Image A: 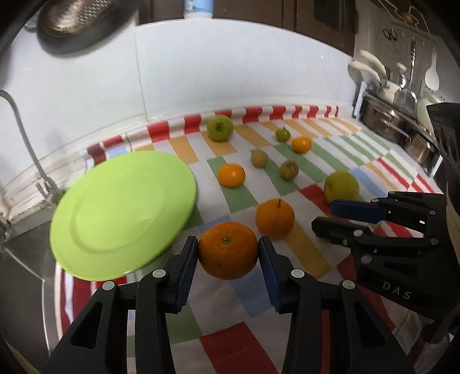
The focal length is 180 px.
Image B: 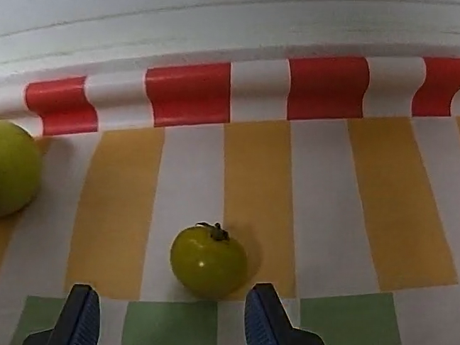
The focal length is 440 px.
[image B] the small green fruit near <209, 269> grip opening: 31 mm.
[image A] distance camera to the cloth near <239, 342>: 105 mm.
